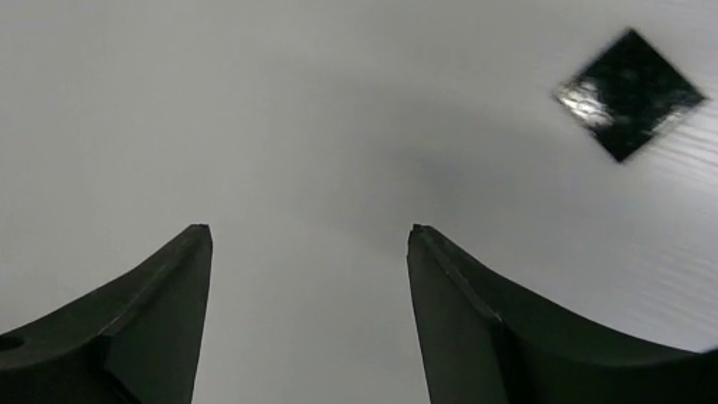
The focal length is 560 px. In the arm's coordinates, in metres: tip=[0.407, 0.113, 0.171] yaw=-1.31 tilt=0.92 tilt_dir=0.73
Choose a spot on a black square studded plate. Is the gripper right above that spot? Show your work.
Black square studded plate: at (630, 96)
Spot straight below the gripper: (482, 176)
Error right in the image ≈ 0.070 m
Error up in the image ≈ 0.042 m
Image right, in the arm's axes = (cos(yaw), sin(yaw)) = (cos(-1.31), sin(-1.31)) = (0.258, -0.966)
Image up, in the arm's axes = (-sin(yaw), cos(yaw)) = (0.966, 0.258)
Move = error right × image right + error up × image up = 0.070 × (0.258, -0.966) + 0.042 × (0.966, 0.258) = (0.059, -0.057) m
Goal = tip + move = (0.407, 0.113) + (0.059, -0.057) = (0.466, 0.056) m
Distance to move = √(0.059² + (-0.057)²) = 0.082 m
Lined up (within 0.02 m)? 0.082 ≥ 0.02, so no
